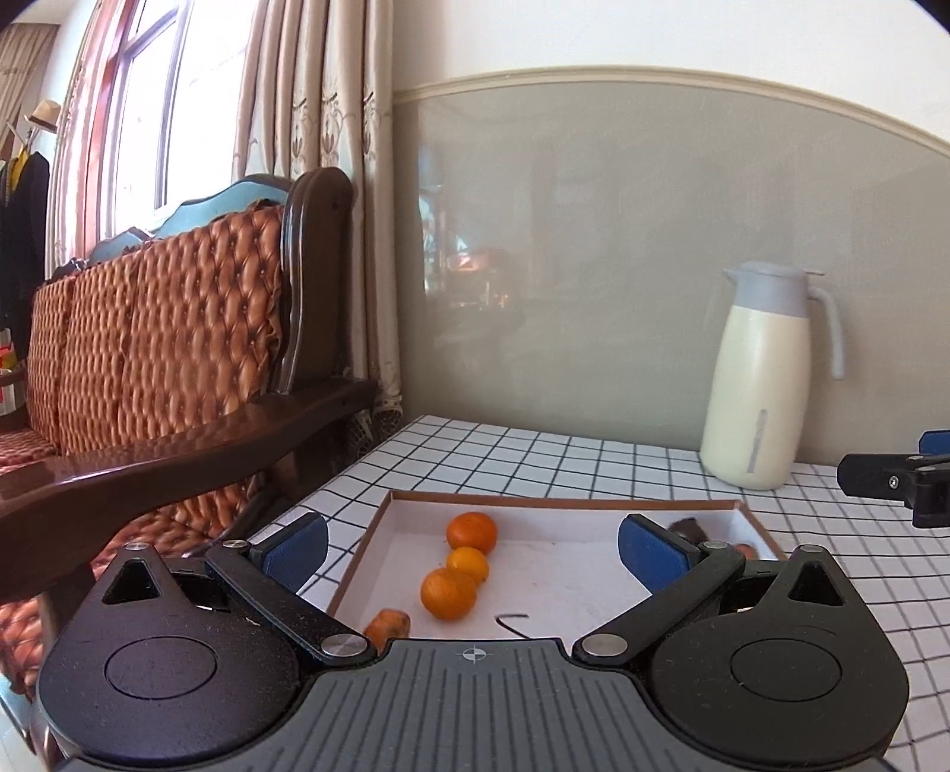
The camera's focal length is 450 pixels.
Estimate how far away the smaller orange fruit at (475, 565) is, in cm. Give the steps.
Physical size ≈ 3.4 cm
Edges: (451, 552), (489, 573)
Size in the image = √((489 - 451)² + (573 - 552)²) = 43 px
Distance = focal length × physical size / size in the image = 450 × 3.4 / 43 = 35.6 cm
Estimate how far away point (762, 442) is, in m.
0.446
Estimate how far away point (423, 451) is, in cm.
59.1
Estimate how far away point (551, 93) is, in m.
0.546
